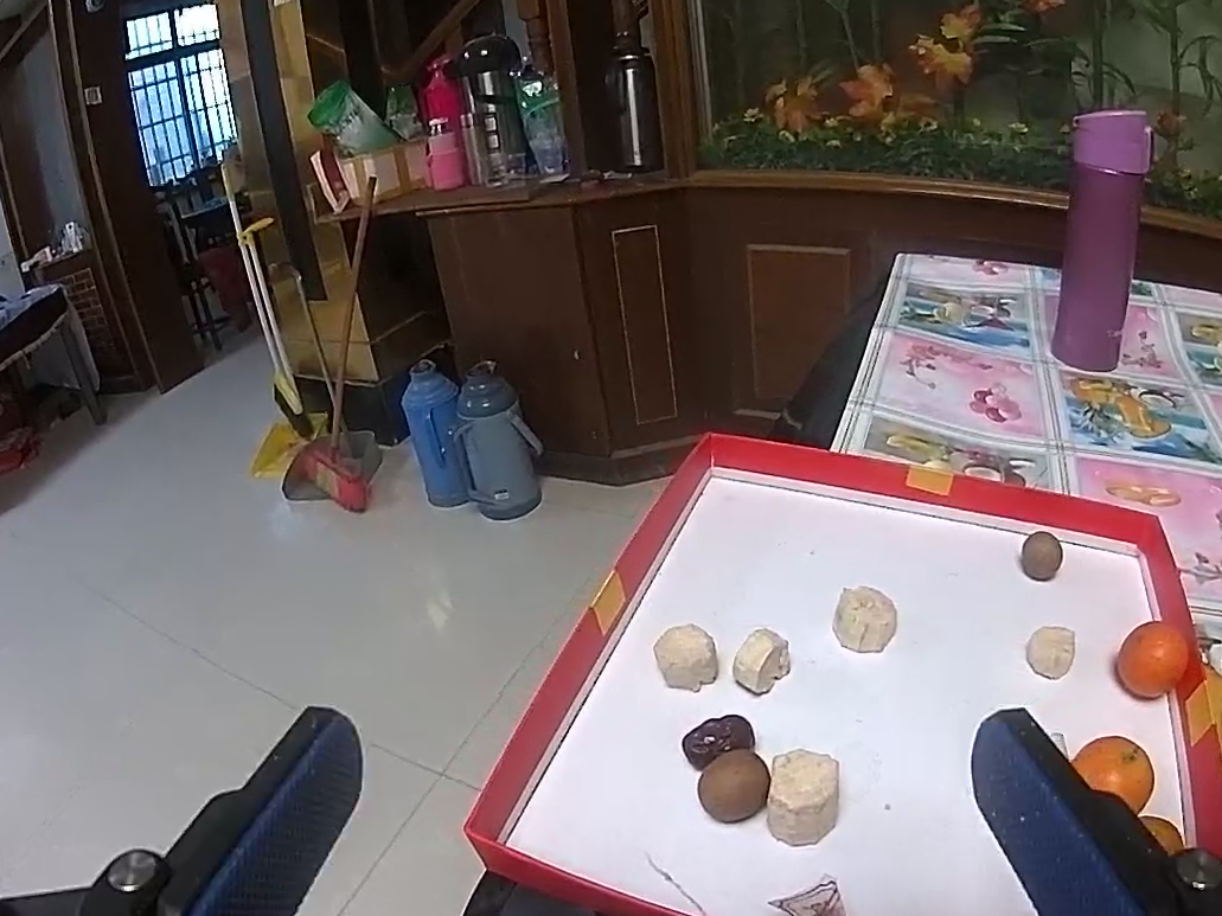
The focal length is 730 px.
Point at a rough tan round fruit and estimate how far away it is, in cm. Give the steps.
Pixel: (736, 782)
Edge pixels: (706, 810), (765, 763)
Apparent size = sqrt((765 - 706)^2 + (810 - 763)^2) = 75 px
Real size: about 2.6 cm
Depth = focal length * real size / apparent size = 730 * 2.6 / 75 = 25.3 cm
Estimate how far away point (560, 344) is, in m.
1.65
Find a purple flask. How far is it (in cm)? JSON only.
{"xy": [1112, 145], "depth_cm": 43.3}
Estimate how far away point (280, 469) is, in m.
2.08
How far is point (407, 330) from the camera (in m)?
2.08
